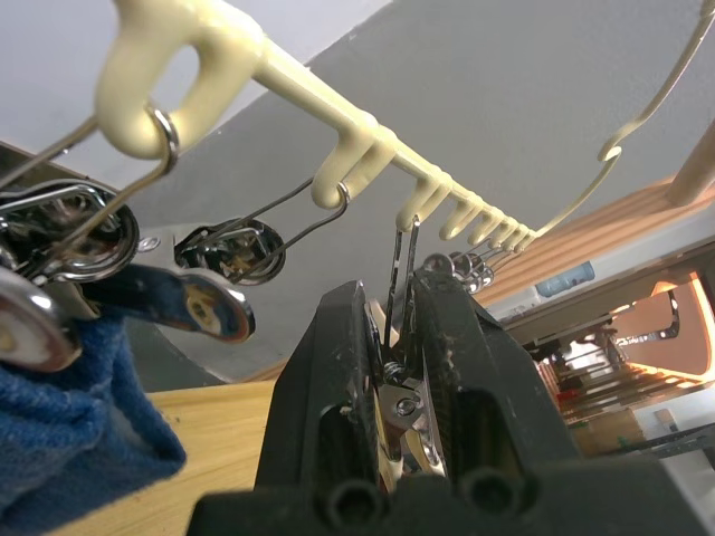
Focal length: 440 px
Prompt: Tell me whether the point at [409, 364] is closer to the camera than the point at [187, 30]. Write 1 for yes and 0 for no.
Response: 0

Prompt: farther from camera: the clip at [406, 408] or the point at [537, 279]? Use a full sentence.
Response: Between the clip at [406, 408] and the point at [537, 279], the more distant from the lens is the point at [537, 279].

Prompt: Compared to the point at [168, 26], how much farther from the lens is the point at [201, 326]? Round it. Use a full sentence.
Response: Measured from the camera, the point at [201, 326] sits behind the point at [168, 26] by 1 inch.

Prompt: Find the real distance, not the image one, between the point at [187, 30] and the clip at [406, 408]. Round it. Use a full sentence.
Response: As the crow flies, the point at [187, 30] to the clip at [406, 408] is 3 inches.

